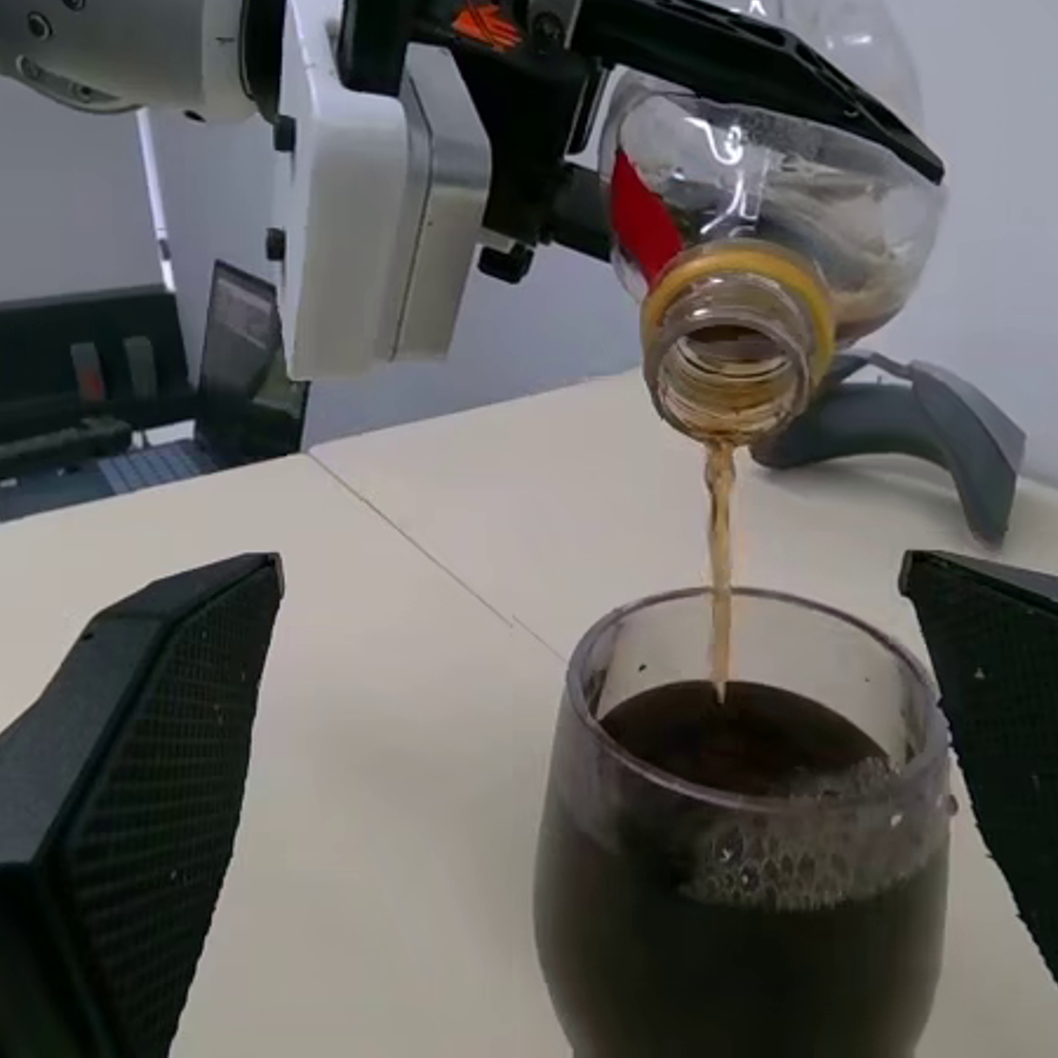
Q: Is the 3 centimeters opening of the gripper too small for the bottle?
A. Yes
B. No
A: A
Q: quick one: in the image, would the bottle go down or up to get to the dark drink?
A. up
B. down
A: B
